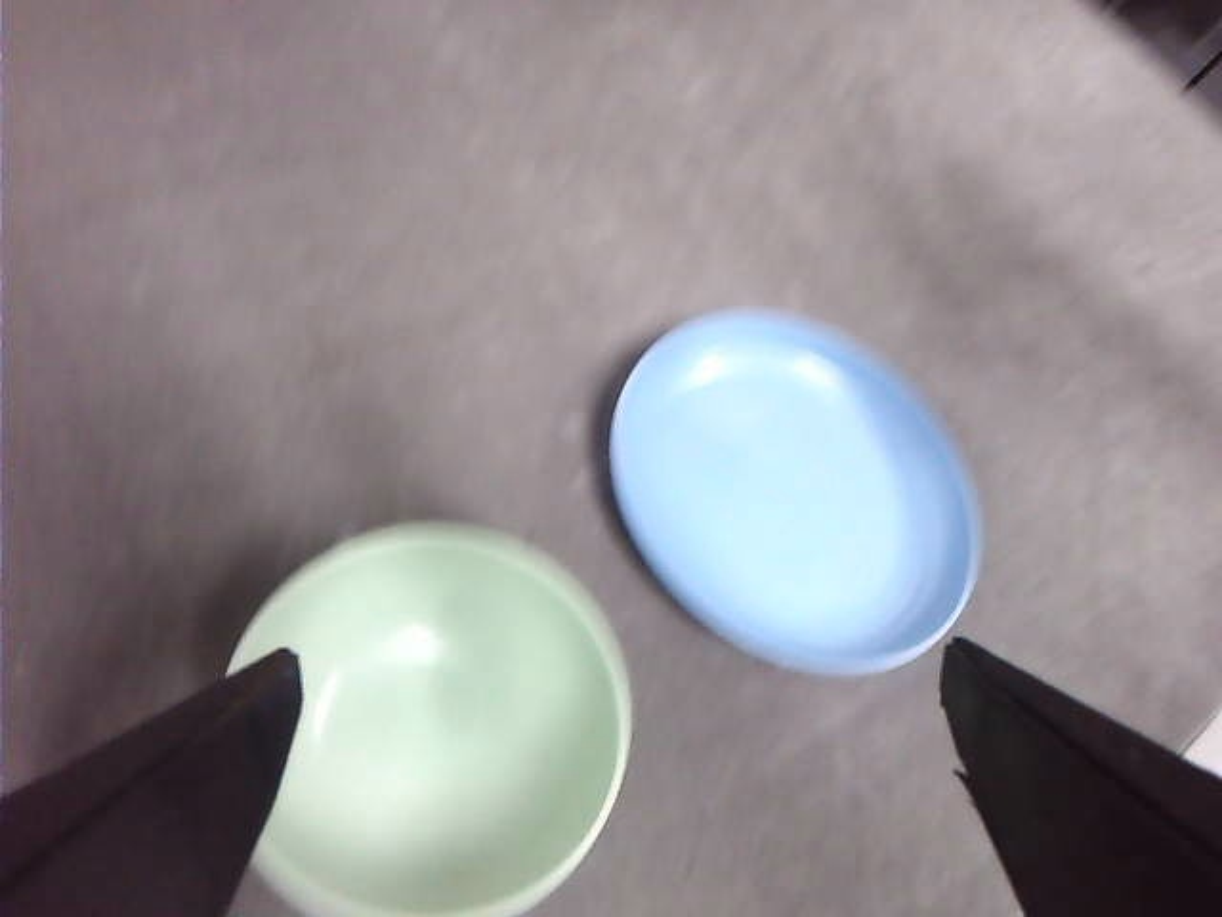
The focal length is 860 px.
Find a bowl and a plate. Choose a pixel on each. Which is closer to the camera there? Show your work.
Bowl: pixel (436, 715), depth ~ 34.4 cm
Plate: pixel (793, 488), depth ~ 45.2 cm
Depths: 34.4 < 45.2
Answer: bowl
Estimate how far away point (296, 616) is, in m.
0.310
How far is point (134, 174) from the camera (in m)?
0.428
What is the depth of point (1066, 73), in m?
0.796
